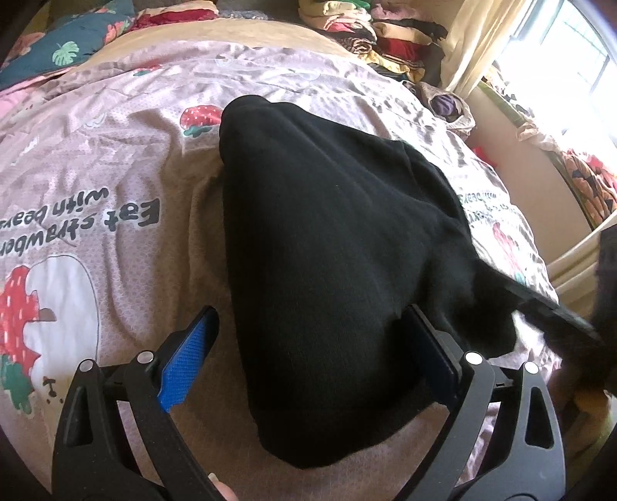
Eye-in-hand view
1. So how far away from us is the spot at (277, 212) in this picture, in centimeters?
11
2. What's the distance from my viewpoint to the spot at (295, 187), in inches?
5
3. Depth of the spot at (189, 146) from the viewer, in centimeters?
19
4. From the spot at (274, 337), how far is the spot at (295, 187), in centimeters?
8
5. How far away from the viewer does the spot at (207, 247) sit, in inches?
6
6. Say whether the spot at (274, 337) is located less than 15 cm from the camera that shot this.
Yes.
